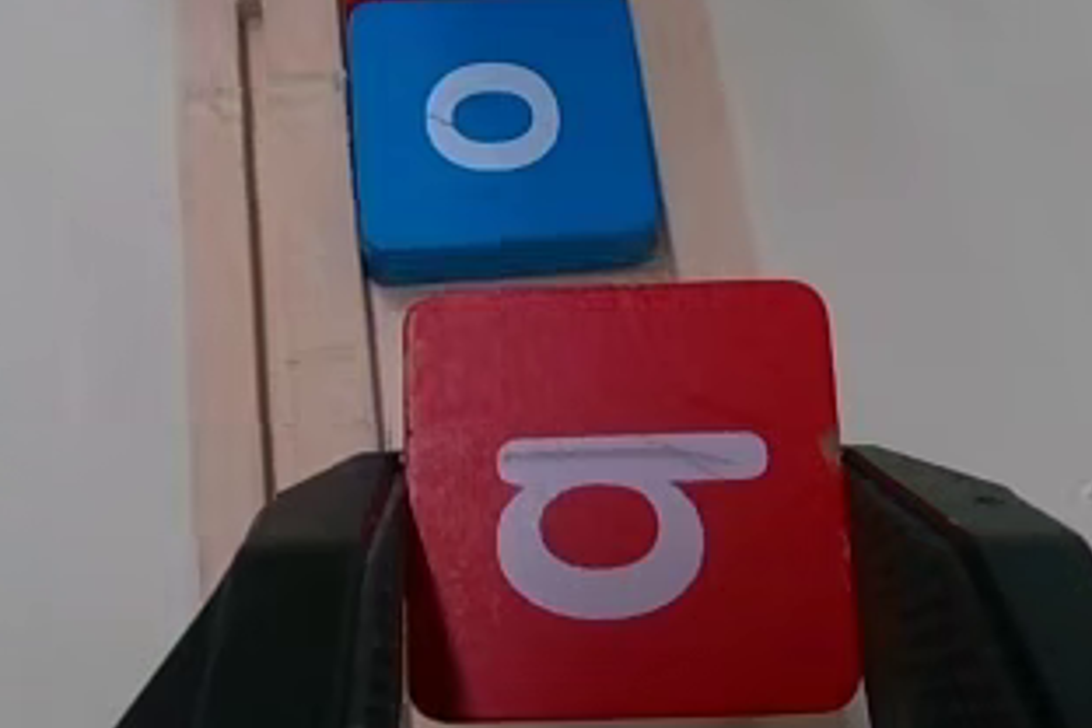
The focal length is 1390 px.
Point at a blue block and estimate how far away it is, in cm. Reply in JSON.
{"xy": [505, 155], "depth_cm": 13.2}
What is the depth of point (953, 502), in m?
0.087
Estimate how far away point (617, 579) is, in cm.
9.3
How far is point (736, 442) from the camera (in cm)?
9.6
